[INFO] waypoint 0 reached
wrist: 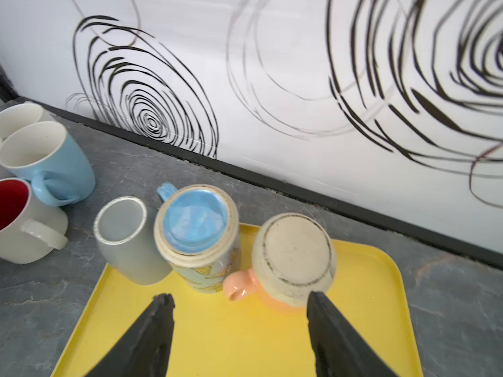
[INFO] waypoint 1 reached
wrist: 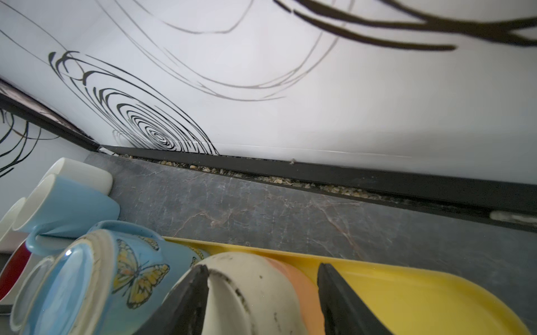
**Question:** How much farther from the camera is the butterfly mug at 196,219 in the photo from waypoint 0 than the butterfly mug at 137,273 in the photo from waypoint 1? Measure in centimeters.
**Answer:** 9.5

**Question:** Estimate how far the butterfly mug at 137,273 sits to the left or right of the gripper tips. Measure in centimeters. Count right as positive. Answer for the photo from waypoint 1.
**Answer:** -8.1

